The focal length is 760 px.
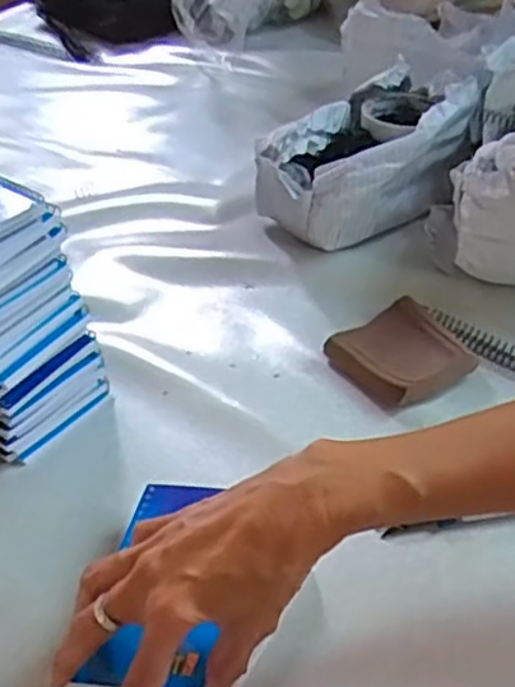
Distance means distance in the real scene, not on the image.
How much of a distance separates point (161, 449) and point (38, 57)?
0.853 meters

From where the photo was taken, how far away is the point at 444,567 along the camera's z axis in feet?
1.466

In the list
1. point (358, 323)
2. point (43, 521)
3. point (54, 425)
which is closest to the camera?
point (43, 521)

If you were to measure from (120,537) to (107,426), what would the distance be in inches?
4.15

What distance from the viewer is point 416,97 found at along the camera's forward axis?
29.40 inches

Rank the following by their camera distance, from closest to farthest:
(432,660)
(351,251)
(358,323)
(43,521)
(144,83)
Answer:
(432,660) < (43,521) < (358,323) < (351,251) < (144,83)

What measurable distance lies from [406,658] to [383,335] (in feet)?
0.824

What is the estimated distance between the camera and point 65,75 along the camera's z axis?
3.700ft

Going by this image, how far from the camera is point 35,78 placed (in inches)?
45.07

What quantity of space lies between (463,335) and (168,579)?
0.340 m

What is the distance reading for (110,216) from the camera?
0.805 metres

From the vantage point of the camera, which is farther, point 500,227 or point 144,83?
point 144,83

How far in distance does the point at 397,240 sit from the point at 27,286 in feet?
1.158

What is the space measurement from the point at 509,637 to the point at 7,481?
0.351 metres

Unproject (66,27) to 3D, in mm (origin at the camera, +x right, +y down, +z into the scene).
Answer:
(-299, -499, 1247)

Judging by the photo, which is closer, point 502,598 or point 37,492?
point 502,598

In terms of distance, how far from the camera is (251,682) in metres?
0.413

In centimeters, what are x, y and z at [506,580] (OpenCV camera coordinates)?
(14.6, 13.9, 43.4)

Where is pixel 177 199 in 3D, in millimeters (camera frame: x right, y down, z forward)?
(-84, -154, 829)

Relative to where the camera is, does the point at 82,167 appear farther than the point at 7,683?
Yes

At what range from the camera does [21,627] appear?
460 mm

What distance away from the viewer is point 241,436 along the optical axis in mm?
554

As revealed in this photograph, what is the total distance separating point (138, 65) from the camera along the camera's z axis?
1.113 m
